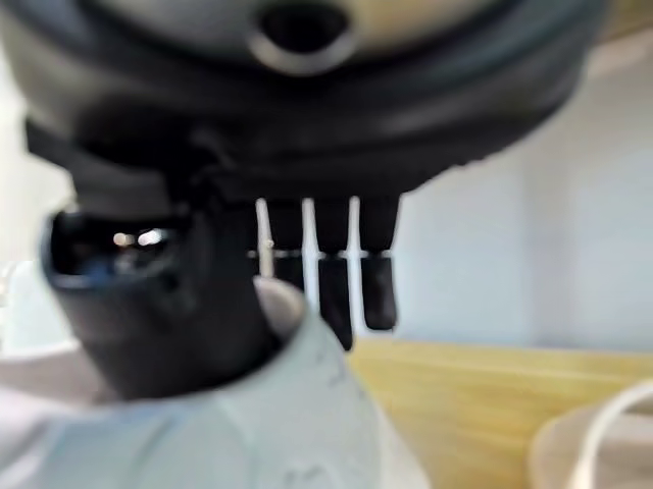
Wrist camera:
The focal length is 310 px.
The camera is separated from the surface at (144,335) by 5.6 centimeters.
In camera coordinates, the surface at (112,53) has a depth of 4.1 centimeters.
As the crow flies, the surface at (221,90) to the surface at (418,144) is 3.4 centimeters.
The surface at (223,104) appears at a camera distance of 4.7 centimeters.
